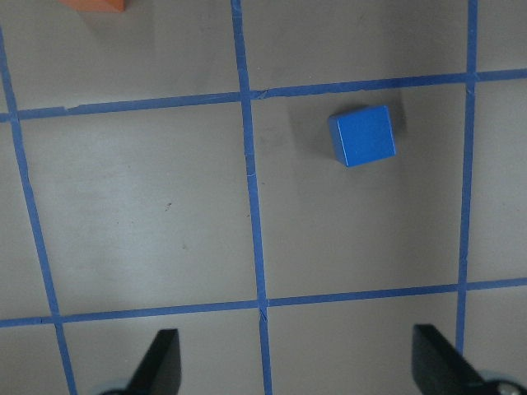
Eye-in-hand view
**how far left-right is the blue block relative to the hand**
Roughly 7.8 cm to the right.

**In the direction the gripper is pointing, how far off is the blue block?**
That'd be 21.3 cm.

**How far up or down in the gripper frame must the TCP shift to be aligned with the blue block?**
9.5 cm up relative to the gripper axis.

